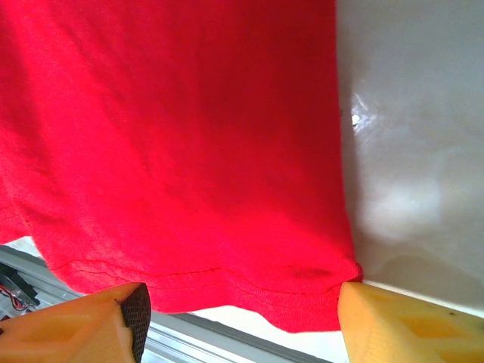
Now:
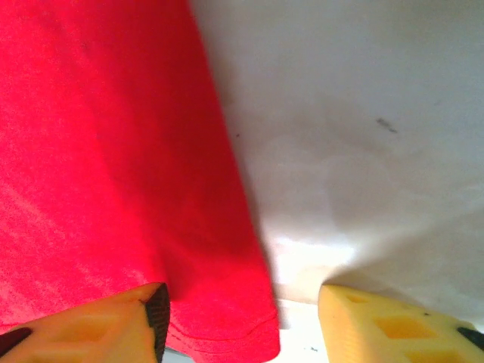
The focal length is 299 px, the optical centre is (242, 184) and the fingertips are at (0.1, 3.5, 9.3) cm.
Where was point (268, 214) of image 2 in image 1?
[368, 202]
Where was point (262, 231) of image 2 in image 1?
[358, 218]
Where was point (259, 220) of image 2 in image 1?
[358, 207]
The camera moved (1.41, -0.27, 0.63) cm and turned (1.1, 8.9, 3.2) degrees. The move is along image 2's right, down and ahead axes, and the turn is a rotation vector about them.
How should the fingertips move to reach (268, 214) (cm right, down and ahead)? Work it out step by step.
Same point in image 1: (368, 202)
Lens distortion: small
Without the rotation = (368, 202) rotated by (-1.1, -8.9, -3.2) degrees = (317, 201)
Disparity in x = 317 − 268 = 49 px
Pixels from centre = 317 − 242 = 75 px
Depth = (focal length × move right − pixels from centre × move ahead) / disparity = (299 × 1.41 − 75 × 0.63) / 49 = (421.59 − 47.25) / 49 = 374.34 / 49 = 7.6 cm
Right of the camera = (x − centre x) × depth / focal length = (268 − 242) × 7.6 / 299 = 0.7 cm
Down from the camera = (y − centre y) × depth / focal length = (214 − 184) × 7.6 / 299 = 0.8 cm
Offset = (right, down, depth) − fingertips = (0.7, 0.8, 7.6) − (0.1, 3.5, 9.3) = (0.6, -2.7, -1.7) cm
Between the fingers? no
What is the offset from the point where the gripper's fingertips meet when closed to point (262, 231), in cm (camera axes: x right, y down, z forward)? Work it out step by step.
Same point in image 1: (358, 218)
Lens distortion: small
Without the rotation = (358, 218) rotated by (-1.1, -8.9, -3.2) degrees = (309, 217)
Disparity in x = 309 − 262 = 47 px
Pixels from centre = 309 − 242 = 67 px
Depth = (focal length × move right − pixels from centre × move ahead) / disparity = (299 × 1.41 − 67 × 0.63) / 47 = (421.59 − 42.21) / 47 = 379.38 / 47 = 8.1 cm
Right of the camera = (x − centre x) × depth / focal length = (262 − 242) × 8.1 / 299 = 0.5 cm
Down from the camera = (y − centre y) × depth / focal length = (231 − 184) × 8.1 / 299 = 1.3 cm
Offset = (right, down, depth) − fingertips = (0.5, 1.3, 8.1) − (0.1, 3.5, 9.3) = (0.4, -2.2, -1.2) cm
Between the fingers? no
